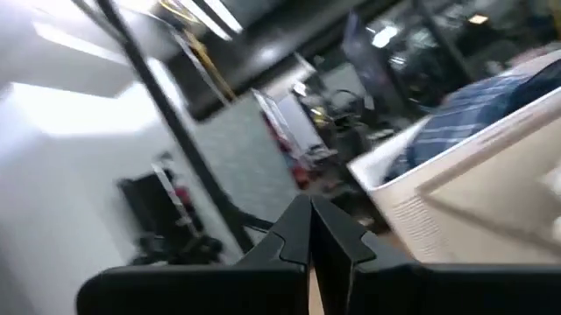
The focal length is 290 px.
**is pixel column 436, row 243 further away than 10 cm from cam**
yes

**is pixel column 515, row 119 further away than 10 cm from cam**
yes

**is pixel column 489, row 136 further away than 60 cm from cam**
no

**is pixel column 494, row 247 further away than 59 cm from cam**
no

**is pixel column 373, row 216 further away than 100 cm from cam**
no

